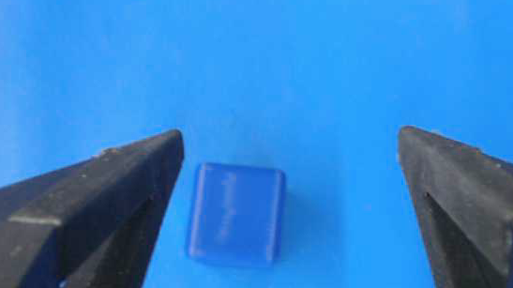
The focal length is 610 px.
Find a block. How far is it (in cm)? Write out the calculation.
Position in the image: (236, 214)
Endpoints: (230, 266), (240, 165)
Size in the image = sqrt((240 - 230)^2 + (266 - 165)^2) = 101 px
Real size ≈ 4.3 cm
Depth = focal length * real size / size in the image = 610 * 4.3 / 101 = 26.0 cm
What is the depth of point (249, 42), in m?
0.32
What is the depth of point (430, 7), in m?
0.33
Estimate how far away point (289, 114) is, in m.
0.31
